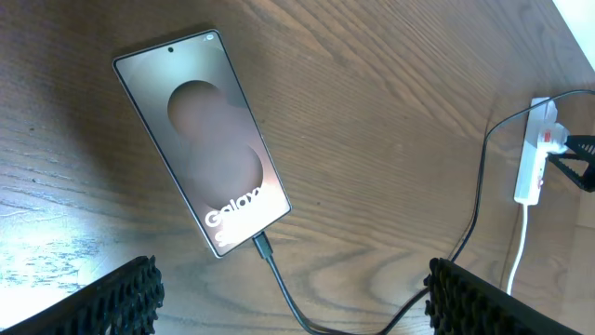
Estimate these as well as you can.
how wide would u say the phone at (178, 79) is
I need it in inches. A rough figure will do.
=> Maybe 3 inches.
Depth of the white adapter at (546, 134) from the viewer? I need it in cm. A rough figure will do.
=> Somewhere near 55 centimetres.
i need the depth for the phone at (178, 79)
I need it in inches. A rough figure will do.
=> It's roughly 8 inches from the lens.
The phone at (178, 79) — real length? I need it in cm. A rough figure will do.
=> It's 16 centimetres long.
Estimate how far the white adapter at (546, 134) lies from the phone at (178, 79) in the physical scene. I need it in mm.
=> Somewhere around 632 millimetres.
